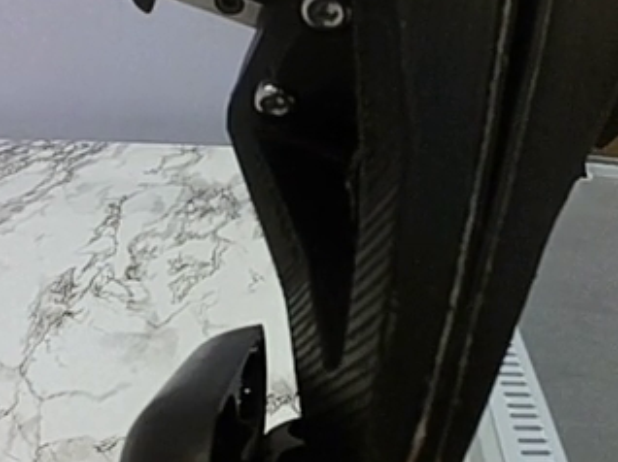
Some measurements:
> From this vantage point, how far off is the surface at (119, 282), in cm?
48.7 centimeters.
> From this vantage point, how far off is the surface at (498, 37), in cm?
6.9 centimeters.
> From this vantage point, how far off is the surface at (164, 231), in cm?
56.5 centimeters.
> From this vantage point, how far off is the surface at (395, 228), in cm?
6.4 centimeters.
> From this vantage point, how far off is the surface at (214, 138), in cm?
82.0 centimeters.
